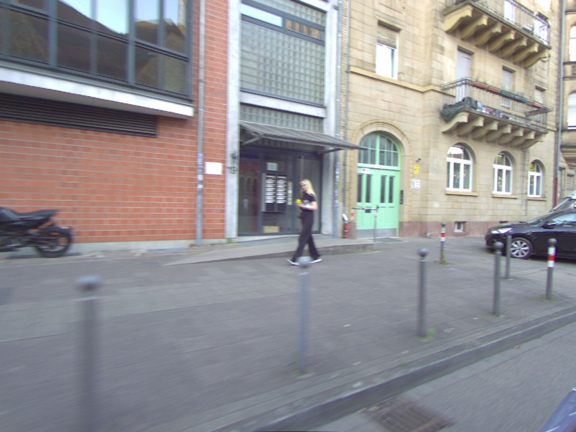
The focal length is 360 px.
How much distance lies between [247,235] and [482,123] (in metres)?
9.72

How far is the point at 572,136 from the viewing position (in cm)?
1928

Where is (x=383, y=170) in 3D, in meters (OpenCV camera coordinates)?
(3.44, -1.57, 12.74)

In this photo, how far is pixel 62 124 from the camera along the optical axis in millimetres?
7504

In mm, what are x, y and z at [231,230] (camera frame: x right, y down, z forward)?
(-1811, 465, 11614)

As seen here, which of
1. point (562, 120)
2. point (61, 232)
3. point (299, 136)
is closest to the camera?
point (61, 232)

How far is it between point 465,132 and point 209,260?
11672 mm

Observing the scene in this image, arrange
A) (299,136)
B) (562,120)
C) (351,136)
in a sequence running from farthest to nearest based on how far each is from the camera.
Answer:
(562,120)
(351,136)
(299,136)

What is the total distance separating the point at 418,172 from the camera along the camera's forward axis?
43.7 feet

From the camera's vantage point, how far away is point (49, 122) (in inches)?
291

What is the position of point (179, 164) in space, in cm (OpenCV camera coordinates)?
(-265, -122, 880)

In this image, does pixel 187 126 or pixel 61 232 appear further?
pixel 187 126

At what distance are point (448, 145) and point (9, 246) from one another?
44.4 ft

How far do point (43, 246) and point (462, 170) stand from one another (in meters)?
14.2

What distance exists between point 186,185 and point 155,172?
78 cm

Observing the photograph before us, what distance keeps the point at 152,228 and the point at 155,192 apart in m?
0.82

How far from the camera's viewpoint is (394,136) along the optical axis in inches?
508

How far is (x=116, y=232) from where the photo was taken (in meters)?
8.17

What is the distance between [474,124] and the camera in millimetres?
13392

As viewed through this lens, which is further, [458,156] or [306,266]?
[458,156]

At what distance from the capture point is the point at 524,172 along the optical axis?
16532mm

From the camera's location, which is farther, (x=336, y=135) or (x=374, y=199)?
(x=374, y=199)

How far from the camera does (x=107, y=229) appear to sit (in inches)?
318
